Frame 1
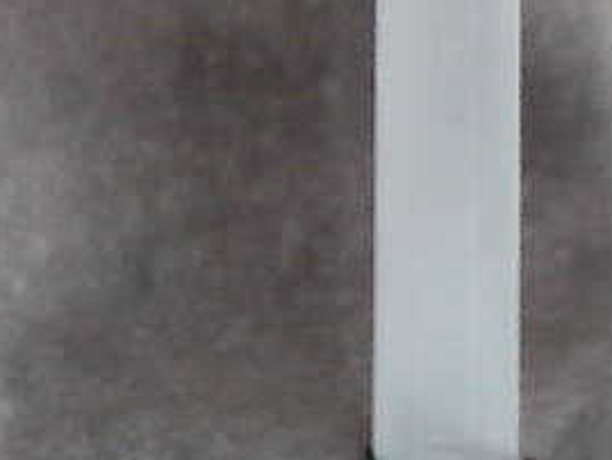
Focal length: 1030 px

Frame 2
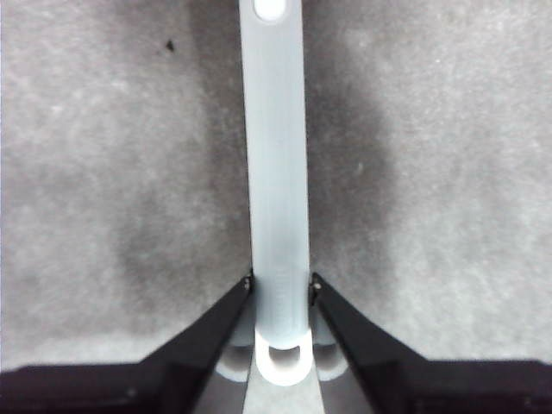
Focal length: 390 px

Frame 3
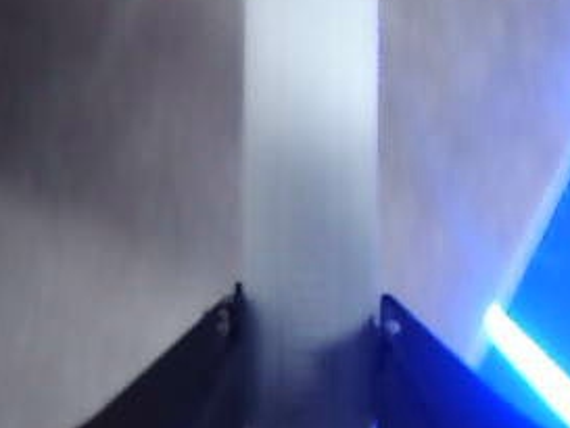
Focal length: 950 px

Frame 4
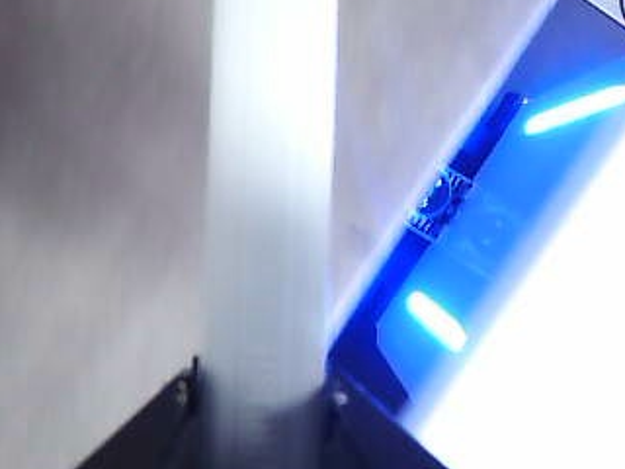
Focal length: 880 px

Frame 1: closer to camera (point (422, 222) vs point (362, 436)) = Point (422, 222).
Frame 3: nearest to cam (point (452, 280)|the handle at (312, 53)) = The handle at (312, 53).
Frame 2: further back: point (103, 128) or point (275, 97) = Point (103, 128).
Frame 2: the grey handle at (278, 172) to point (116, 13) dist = 3.1 in.
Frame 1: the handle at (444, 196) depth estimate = 4.6 in.
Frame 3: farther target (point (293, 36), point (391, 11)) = Point (391, 11).
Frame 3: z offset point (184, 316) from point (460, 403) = 5.1 in.
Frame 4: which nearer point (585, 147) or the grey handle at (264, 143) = The grey handle at (264, 143).
